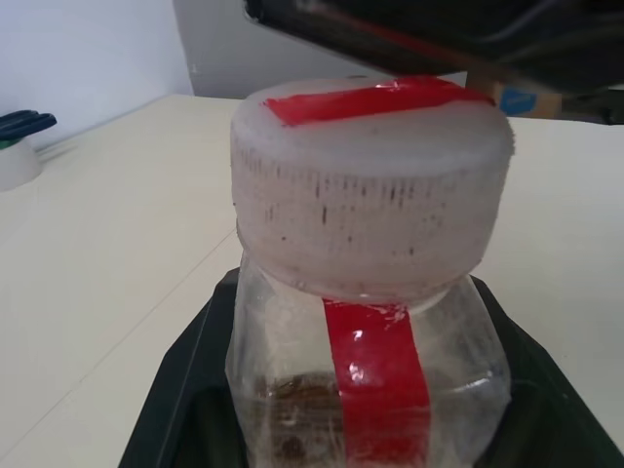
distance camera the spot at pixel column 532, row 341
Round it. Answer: Approx. 7 cm
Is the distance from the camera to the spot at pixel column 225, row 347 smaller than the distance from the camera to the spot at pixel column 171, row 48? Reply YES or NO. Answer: YES
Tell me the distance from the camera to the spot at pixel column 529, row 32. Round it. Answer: Approx. 7 cm
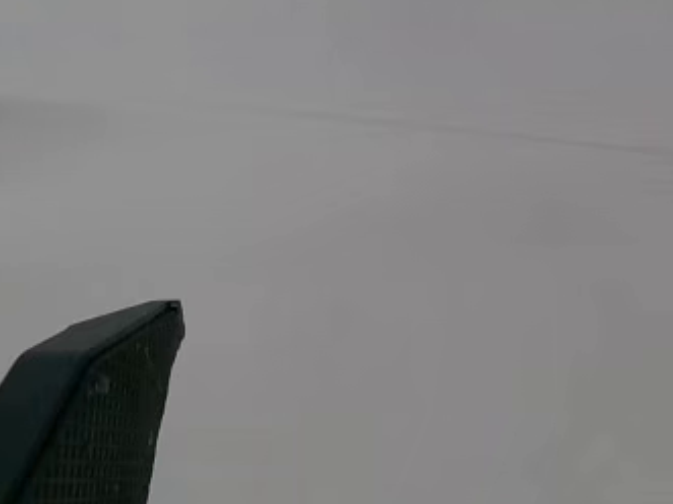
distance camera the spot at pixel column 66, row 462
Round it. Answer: Approx. 7 cm
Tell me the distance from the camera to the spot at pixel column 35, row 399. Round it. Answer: Approx. 7 cm
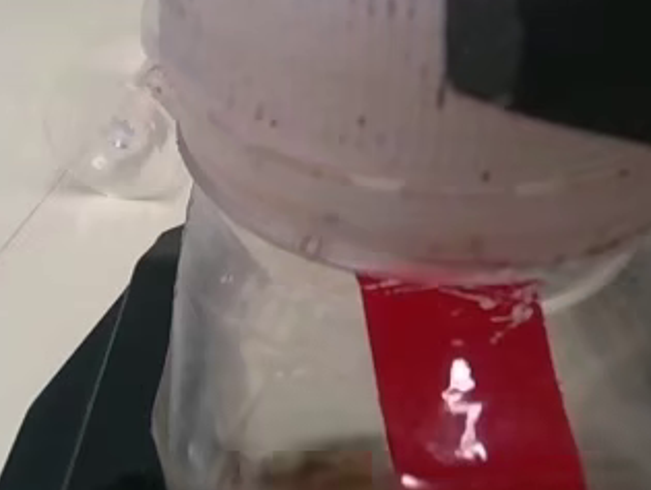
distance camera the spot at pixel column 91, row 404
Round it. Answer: Approx. 7 cm
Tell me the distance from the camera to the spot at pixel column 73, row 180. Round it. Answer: Approx. 41 cm
